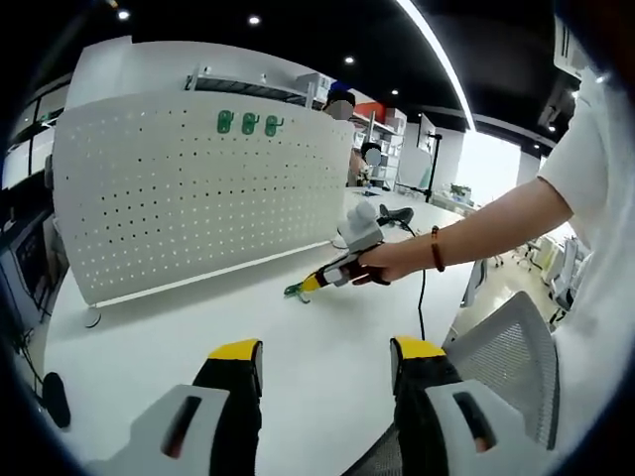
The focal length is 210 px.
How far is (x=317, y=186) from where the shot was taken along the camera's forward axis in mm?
534

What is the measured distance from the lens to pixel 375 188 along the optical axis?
206.7cm

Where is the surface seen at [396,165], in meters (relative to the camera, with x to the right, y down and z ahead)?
(1.738, -1.832, 4.493)

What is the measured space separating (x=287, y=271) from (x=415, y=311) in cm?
30.0

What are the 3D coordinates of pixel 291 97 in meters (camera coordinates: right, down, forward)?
(-0.436, -2.017, 2.389)

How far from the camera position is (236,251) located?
437mm

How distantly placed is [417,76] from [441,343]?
4364 millimetres

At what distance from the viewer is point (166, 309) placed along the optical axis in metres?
0.289

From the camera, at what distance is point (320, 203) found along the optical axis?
0.569 metres

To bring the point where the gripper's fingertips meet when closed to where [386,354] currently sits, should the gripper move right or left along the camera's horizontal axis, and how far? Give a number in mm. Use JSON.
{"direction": "right", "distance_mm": 104}

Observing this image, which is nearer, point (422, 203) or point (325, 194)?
point (325, 194)

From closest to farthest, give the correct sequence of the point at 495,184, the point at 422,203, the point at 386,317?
the point at 386,317
the point at 422,203
the point at 495,184

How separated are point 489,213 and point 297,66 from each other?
3.596 metres

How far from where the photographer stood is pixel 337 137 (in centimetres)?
51.0

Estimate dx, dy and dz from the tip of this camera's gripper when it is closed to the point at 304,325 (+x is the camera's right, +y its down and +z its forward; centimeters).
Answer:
(-2.8, 8.9, 20.9)

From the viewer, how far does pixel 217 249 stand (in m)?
0.401

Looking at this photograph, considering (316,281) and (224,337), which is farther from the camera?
(316,281)

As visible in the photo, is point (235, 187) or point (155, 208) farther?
point (235, 187)

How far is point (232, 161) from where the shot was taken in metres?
0.350

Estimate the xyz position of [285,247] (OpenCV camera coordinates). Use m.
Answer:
(-0.097, 0.012, 0.539)

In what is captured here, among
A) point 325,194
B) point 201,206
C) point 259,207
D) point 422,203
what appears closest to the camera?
point 201,206

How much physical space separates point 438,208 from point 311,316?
174.2 centimetres

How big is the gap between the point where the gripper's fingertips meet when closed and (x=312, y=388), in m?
0.174

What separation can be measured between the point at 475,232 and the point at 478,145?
579.9cm

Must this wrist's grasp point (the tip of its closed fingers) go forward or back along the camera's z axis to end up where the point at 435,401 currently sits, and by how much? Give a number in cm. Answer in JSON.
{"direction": "back", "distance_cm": 7.5}

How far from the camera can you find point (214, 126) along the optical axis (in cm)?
29.5

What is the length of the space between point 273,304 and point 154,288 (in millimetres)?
254
